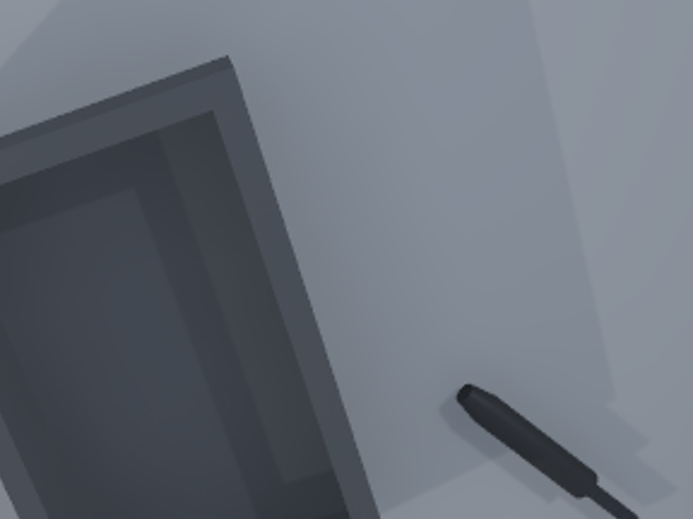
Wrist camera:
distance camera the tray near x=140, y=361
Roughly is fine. 0.22 m
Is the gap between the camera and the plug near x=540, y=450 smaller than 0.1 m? No
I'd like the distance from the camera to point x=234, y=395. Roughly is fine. 0.23 m
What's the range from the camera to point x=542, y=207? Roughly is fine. 0.23 m
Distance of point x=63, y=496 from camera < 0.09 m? No
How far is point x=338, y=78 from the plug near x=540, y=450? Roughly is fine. 0.10 m
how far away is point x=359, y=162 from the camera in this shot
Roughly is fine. 0.22 m
